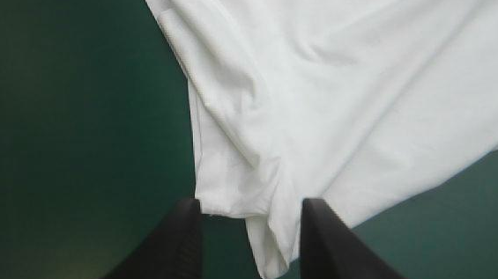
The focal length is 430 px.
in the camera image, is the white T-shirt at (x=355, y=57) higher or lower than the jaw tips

higher

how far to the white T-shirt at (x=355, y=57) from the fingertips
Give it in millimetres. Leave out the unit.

271

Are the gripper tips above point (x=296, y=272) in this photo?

yes

